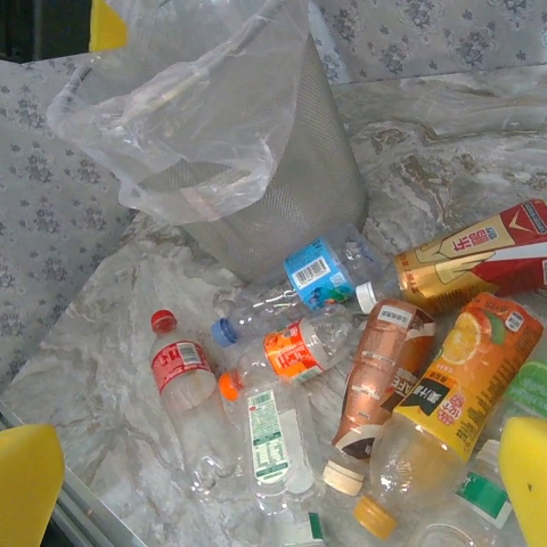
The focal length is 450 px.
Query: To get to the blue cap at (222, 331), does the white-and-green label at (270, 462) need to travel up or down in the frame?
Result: up
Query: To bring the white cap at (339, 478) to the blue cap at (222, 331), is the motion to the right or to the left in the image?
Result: left
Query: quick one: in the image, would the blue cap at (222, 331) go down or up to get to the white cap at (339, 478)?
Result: down
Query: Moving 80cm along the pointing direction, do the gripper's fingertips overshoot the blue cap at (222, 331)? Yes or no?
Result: yes
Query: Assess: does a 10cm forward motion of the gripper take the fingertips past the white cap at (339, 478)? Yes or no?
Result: no
